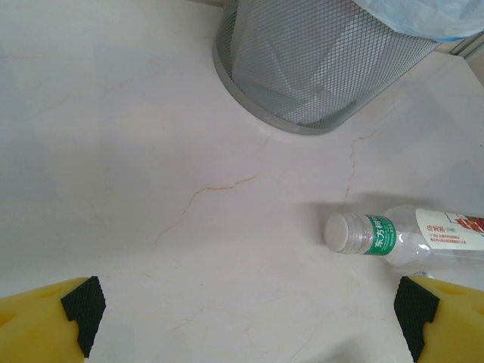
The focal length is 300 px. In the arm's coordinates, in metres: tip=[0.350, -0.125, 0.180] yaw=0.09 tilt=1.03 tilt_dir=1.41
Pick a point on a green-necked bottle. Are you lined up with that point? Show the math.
Green-necked bottle: at (393, 237)
Spot straight below the gripper: (166, 329)
Error right in the picture ~ 0.200 m
Error up in the picture ~ 0.081 m
Picture right, in the arm's axes = (cos(yaw), sin(yaw)) = (cos(0.09), sin(0.09)) = (0.996, 0.090)
Picture up, in the arm's axes = (-sin(yaw), cos(yaw)) = (-0.090, 0.996)
Move = error right * picture right + error up * picture up = 0.200 * (0.996, 0.090) + 0.081 * (-0.090, 0.996) = (0.192, 0.099) m
Goal = tip + move = (0.350, -0.125) + (0.192, 0.099) = (0.542, -0.026) m
Distance to move = sqrt(0.192**2 + 0.099**2) = 0.216 m
Lined up (within 0.02 m)? 0.216 >= 0.02, so no
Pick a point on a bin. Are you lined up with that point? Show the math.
Bin: at (318, 76)
Spot straight below the gripper: (166, 329)
Error right in the picture ~ 0.105 m
Error up in the picture ~ 0.217 m
Picture right, in the arm's axes = (cos(yaw), sin(yaw)) = (cos(0.09), sin(0.09)) = (0.996, 0.090)
Picture up, in the arm's axes = (-sin(yaw), cos(yaw)) = (-0.090, 0.996)
Move = error right * picture right + error up * picture up = 0.105 * (0.996, 0.090) + 0.217 * (-0.090, 0.996) = (0.085, 0.226) m
Goal = tip + move = (0.350, -0.125) + (0.085, 0.226) = (0.435, 0.101) m
Distance to move = sqrt(0.085**2 + 0.226**2) = 0.241 m
Lined up (within 0.02 m)? 0.241 >= 0.02, so no
